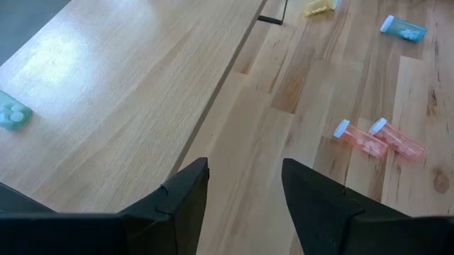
Query: Splitting the photo down the middle, which half would be wrong to throw away if the pink bottle @ [347, 132] is needed, left or right?
Result: Right.
Query: Pushing it away from the image centre, which direction does the pink bottle @ [347, 132] go: right or left?
Result: Right.
